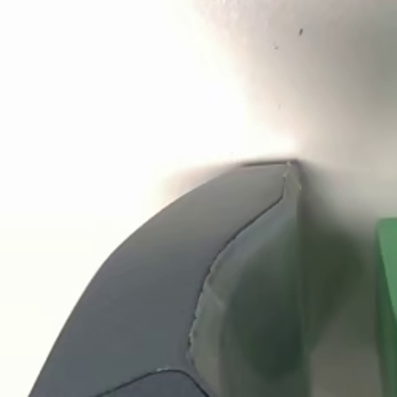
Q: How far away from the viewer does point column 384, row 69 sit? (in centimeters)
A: 12.4 centimeters
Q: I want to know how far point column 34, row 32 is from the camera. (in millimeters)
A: 133 millimeters
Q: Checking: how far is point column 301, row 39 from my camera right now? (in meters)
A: 0.124 meters
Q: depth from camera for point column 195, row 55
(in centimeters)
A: 12.9 centimeters
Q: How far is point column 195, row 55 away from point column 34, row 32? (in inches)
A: 1.3 inches
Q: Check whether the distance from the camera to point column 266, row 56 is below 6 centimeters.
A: no
